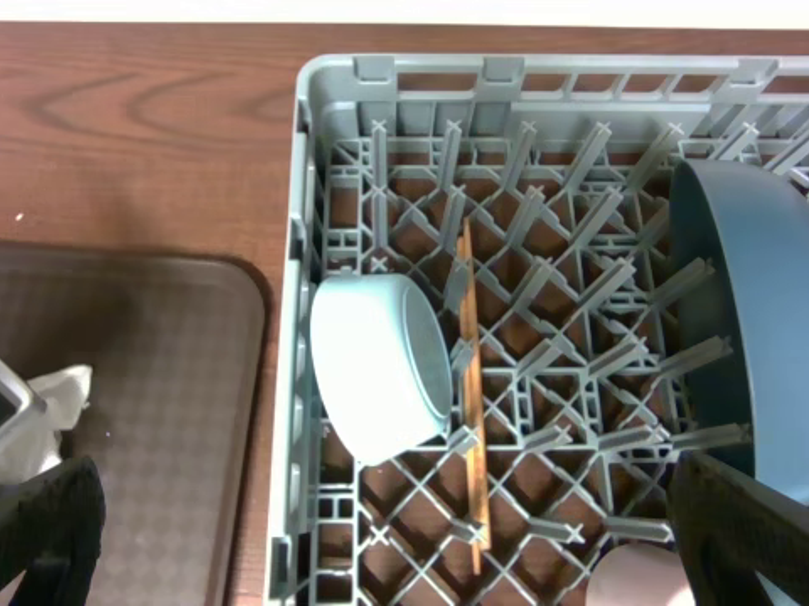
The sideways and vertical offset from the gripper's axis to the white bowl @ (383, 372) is 1 cm to the left and 9 cm down.
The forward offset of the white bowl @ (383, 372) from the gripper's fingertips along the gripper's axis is 18 cm.
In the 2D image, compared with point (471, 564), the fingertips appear higher.
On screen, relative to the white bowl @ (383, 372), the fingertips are lower.
